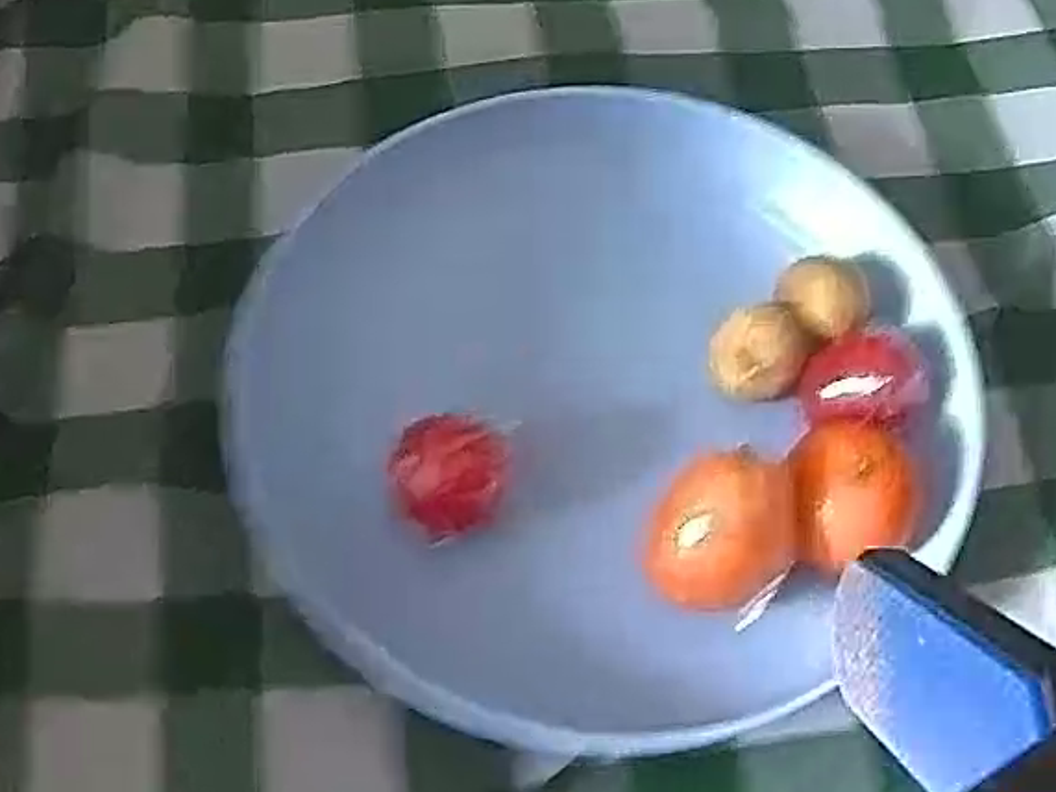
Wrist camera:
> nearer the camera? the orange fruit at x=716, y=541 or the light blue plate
The orange fruit
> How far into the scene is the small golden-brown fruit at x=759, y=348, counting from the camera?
~347 mm
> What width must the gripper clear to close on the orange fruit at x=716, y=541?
~34 mm
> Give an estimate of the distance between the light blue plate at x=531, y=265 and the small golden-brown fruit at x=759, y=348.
~71 mm
